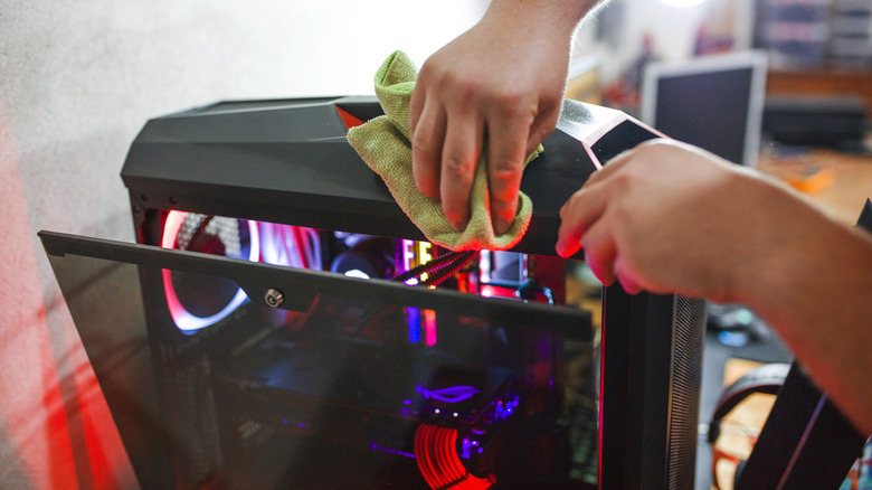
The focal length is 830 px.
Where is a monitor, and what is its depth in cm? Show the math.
Position in the image: (709, 102)
Edges: (642, 87), (761, 113)
Size in the image = √((761 - 642)² + (113 - 87)²) = 122 px
True size ≈ 30.4 cm
Distance from the camera = focal length · true size / size in the image = 830 · 30.4 / 122 = 206.8 cm
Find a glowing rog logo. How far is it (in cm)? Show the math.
Position in the image: (448, 393)
Edges: (418, 392), (479, 392)
Size in the image = 479 - 418 = 61 px
True size ≈ 5.5 cm
Distance from the camera = focal length · true size / size in the image = 830 · 5.5 / 61 = 74.8 cm
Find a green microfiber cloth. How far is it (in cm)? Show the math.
Position in the image: (399, 172)
Edges: (377, 74), (491, 248)
Size in the image = √((491 - 377)² + (248 - 74)²) = 208 px
True size ≈ 19.6 cm
Distance from the camera = focal length · true size / size in the image = 830 · 19.6 / 208 = 78.2 cm
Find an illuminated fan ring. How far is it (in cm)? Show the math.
Position in the image: (170, 290)
Edges: (187, 213), (195, 331)
Size in the image = √((195 - 187)² + (331 - 213)²) = 118 px
True size ≈ 12.1 cm
Distance from the camera = focal length · true size / size in the image = 830 · 12.1 / 118 = 85.1 cm
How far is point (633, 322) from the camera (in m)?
0.75
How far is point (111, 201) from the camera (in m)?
1.17
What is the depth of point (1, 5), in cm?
98.1
